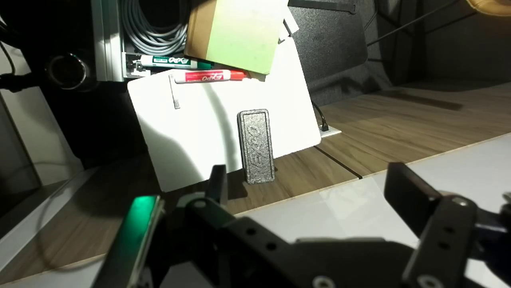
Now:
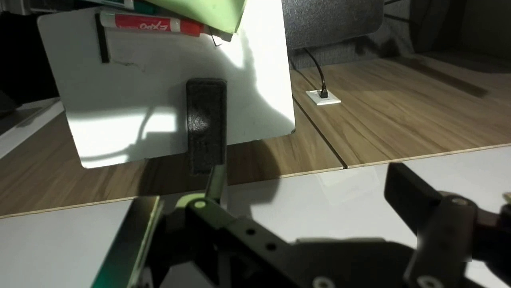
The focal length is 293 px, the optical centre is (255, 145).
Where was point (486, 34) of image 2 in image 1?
[448, 62]
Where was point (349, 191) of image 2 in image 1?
[370, 193]
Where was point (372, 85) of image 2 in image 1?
[364, 115]
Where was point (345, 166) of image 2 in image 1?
[360, 177]
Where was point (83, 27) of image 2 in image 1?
[161, 84]
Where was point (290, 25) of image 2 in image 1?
[302, 67]
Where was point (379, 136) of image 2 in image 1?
[381, 151]
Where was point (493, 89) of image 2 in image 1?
[466, 102]
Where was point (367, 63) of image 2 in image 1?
[354, 100]
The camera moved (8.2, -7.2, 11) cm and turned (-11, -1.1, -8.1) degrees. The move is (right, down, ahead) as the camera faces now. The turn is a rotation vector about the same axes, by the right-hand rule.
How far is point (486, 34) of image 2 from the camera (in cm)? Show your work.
In image 1: (448, 62)
Lens distortion: small
Corrected for the turn = (448, 62) rotated by (11, 1.1, 8.1) degrees = (485, 27)
Shift in y = 27 - 34 = -7 px, too small to triangulate
Depth by eye ≈ 123.1 cm
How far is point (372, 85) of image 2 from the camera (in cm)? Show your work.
In image 1: (364, 115)
Lens distortion: small
Corrected for the turn = (364, 115) rotated by (11, 1.1, 8.1) degrees = (382, 73)
Shift in y = 73 - 85 = -12 px
Pixels from centre = 73 - 145 = -72 px
Depth = (focal length · move down - pixels from centre · move ahead) / shift = (293 · (-7.2) - (-72) · 11) / (-12) = (-2109.6 - (-792)) / (-12) = -1317.6 / (-12) = 109.8 cm
